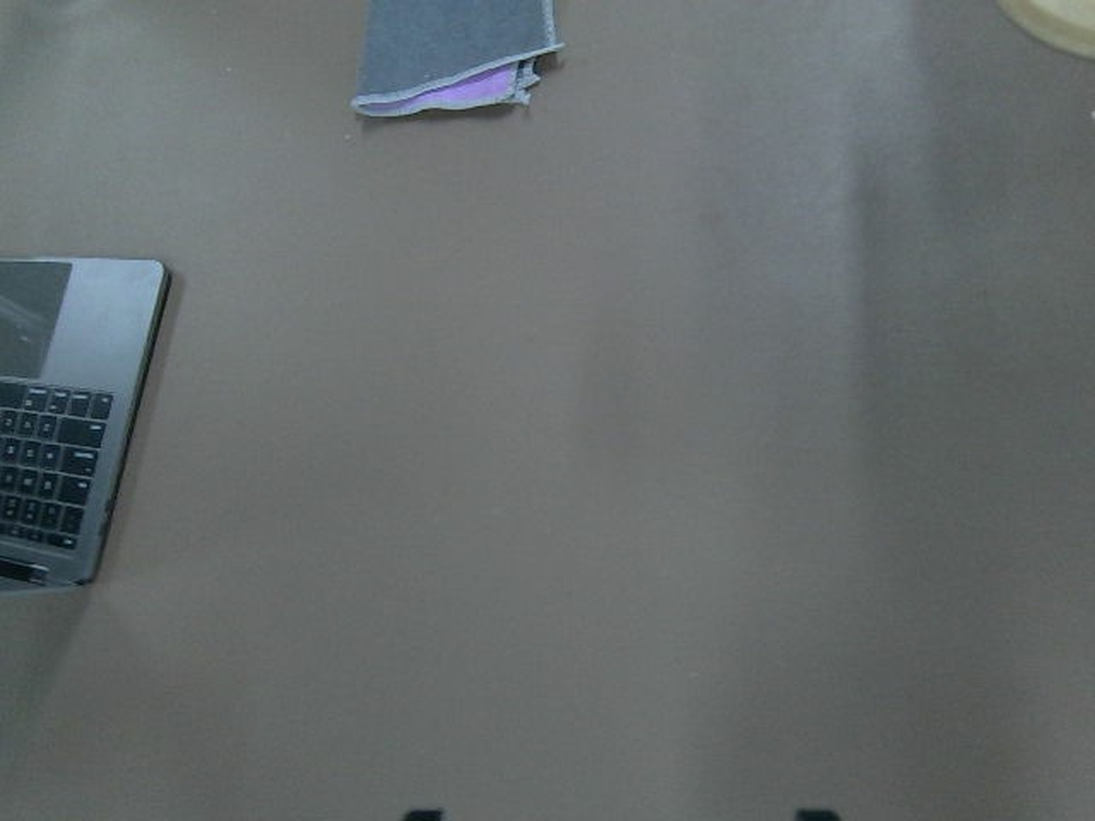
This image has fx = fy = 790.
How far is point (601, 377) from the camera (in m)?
0.407
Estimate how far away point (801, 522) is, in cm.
35.8
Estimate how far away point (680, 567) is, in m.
0.372
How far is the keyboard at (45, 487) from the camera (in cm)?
52.2
